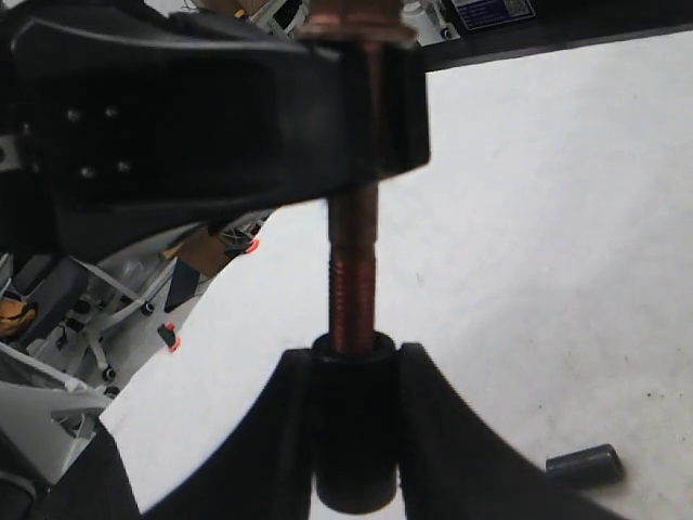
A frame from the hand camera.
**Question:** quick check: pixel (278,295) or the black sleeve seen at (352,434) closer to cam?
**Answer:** the black sleeve seen at (352,434)

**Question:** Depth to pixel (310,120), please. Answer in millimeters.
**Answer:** 94 millimeters

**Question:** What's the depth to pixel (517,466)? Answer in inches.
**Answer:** 3.0 inches

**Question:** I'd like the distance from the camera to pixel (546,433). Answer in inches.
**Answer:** 11.7 inches

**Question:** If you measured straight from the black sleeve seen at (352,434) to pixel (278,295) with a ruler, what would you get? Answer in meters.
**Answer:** 0.466 meters

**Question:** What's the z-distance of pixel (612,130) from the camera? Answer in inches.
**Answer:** 16.4 inches

